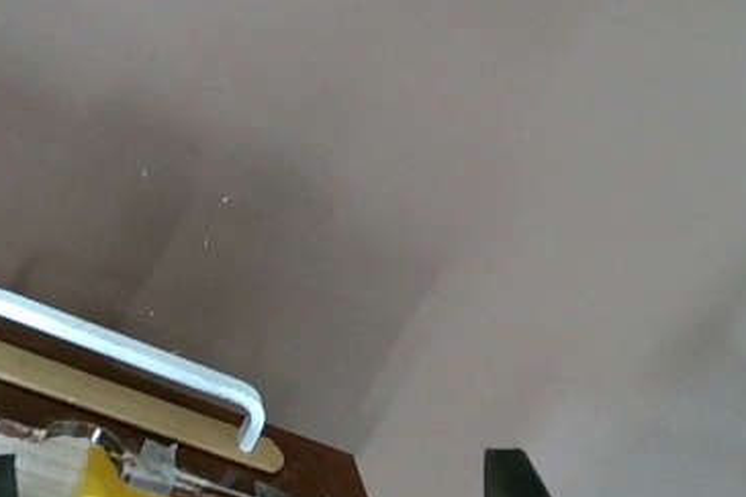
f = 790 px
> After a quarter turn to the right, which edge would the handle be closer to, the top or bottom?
Top.
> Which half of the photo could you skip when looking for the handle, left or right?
Right.
